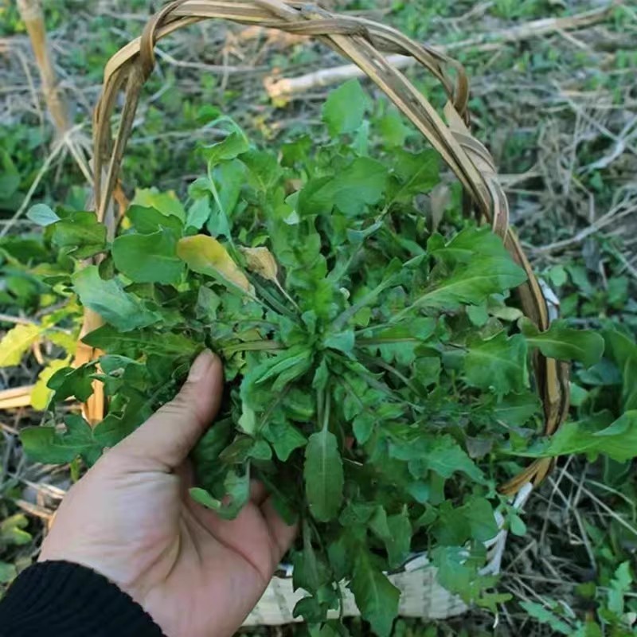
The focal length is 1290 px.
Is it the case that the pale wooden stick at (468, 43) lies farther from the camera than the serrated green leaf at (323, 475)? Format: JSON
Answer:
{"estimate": true}
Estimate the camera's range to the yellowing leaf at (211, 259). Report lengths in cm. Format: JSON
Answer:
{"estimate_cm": 79.3}
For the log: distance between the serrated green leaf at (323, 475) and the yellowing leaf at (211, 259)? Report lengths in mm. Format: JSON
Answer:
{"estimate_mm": 149}
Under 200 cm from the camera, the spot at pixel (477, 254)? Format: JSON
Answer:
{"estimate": true}
